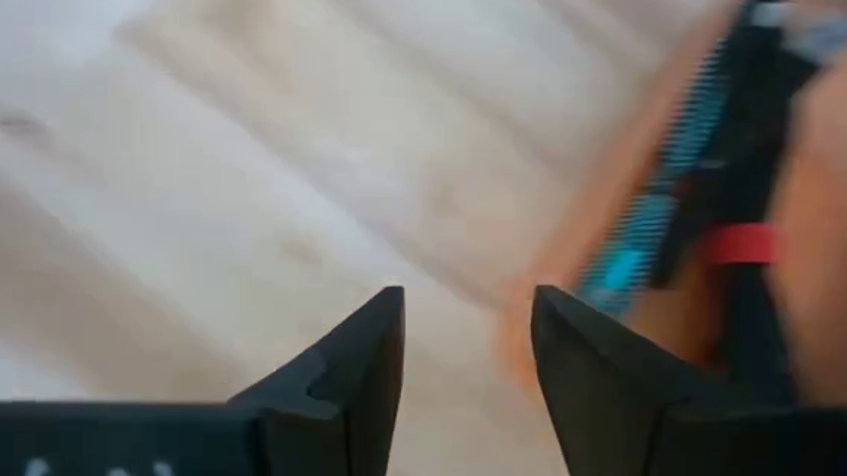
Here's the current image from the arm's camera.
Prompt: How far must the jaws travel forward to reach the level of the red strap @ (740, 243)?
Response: ~2.8in

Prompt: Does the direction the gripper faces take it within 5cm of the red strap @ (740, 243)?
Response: no

